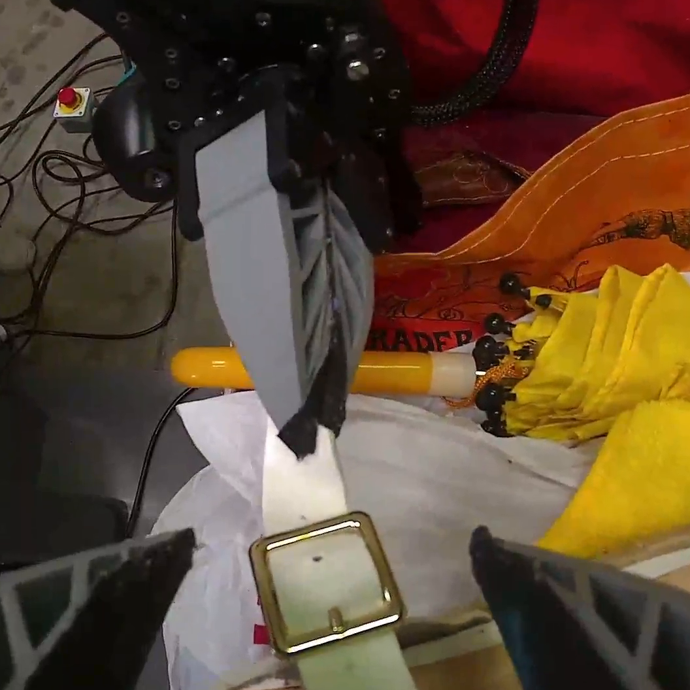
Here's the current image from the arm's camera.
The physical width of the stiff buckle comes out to 3 cm.
